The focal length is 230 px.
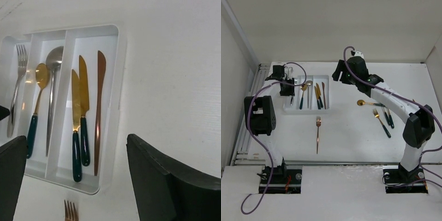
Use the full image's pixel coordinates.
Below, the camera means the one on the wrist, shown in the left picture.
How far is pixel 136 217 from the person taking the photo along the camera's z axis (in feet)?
1.124

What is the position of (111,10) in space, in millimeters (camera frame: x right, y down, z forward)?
(1, -178, 400)

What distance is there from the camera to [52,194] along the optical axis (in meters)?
0.400

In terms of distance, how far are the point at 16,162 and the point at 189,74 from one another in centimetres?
28.8

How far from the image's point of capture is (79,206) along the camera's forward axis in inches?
14.87

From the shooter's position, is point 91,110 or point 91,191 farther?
point 91,110

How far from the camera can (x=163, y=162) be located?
0.315ft

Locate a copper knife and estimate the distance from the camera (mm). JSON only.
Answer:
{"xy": [99, 110], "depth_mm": 379}

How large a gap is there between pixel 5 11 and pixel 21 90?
21.1 centimetres

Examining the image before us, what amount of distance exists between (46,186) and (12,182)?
31.9cm

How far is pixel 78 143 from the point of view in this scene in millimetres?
382

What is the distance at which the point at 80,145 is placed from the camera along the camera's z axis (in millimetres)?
385

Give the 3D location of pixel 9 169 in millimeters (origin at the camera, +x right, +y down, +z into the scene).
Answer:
(-51, 30, 109)

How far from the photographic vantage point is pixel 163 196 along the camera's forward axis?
83 millimetres

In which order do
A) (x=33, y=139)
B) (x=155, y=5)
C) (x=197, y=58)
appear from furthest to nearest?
(x=33, y=139) → (x=155, y=5) → (x=197, y=58)

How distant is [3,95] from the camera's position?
0.461 metres

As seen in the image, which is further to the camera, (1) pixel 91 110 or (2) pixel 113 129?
(1) pixel 91 110

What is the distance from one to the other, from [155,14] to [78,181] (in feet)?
0.983
